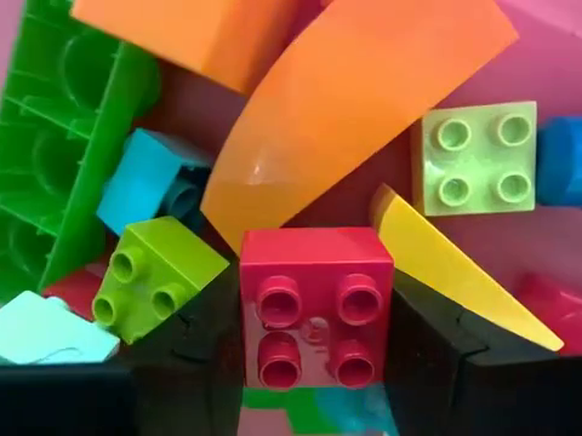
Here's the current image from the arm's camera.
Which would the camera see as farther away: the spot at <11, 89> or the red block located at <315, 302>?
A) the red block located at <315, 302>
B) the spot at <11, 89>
B
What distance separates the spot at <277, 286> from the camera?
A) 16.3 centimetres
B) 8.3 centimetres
B
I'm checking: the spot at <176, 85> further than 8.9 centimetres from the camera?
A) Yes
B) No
A
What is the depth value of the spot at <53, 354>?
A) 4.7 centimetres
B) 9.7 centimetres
B
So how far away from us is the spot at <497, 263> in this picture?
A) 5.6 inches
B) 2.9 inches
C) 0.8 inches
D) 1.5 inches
A
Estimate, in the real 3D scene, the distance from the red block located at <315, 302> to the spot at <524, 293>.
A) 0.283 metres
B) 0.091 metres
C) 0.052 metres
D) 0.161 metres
B
